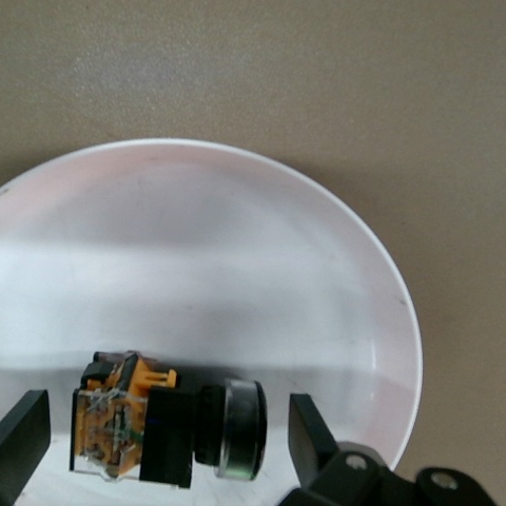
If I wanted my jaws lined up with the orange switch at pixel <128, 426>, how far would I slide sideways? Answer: left by 1.4 centimetres
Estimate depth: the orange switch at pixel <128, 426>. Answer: 13.7 centimetres
